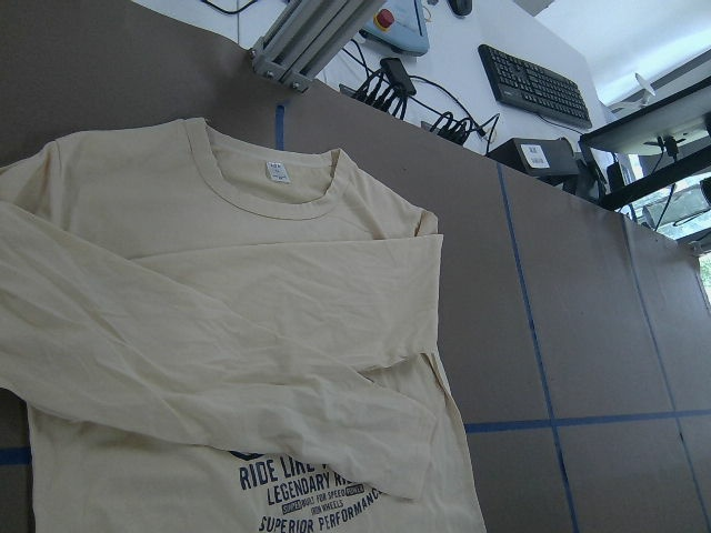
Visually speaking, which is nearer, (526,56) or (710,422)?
(710,422)

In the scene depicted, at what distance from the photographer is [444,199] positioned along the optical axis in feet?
2.286

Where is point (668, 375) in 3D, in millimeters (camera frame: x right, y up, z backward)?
(580, -198, -957)

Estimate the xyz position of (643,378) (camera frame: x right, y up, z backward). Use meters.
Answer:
(0.497, -0.188, -0.891)

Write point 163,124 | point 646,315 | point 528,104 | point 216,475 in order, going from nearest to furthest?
point 216,475 < point 163,124 < point 646,315 < point 528,104

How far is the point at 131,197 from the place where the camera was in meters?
0.416

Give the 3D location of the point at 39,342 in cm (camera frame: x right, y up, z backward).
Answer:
(-20.6, -4.8, -33.6)

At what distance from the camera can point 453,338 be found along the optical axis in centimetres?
61.1

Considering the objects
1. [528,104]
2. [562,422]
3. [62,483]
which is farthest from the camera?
[528,104]

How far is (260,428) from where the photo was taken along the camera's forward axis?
409mm

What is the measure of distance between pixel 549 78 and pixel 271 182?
3.661 feet

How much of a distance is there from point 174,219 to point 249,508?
9.32 inches

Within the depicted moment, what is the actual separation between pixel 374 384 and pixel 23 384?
294 millimetres

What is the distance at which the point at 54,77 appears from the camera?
41.0cm

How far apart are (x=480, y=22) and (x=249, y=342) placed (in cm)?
111.3

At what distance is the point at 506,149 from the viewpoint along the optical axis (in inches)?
39.14

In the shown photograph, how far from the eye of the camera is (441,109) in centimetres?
98.3

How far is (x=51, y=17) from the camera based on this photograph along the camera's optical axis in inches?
16.76

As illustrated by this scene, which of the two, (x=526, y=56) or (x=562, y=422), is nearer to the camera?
(x=562, y=422)

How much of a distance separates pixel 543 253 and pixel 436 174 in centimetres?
24.4

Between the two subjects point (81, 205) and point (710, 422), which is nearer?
point (81, 205)

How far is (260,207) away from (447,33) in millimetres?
814

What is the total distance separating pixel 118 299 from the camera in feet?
1.246
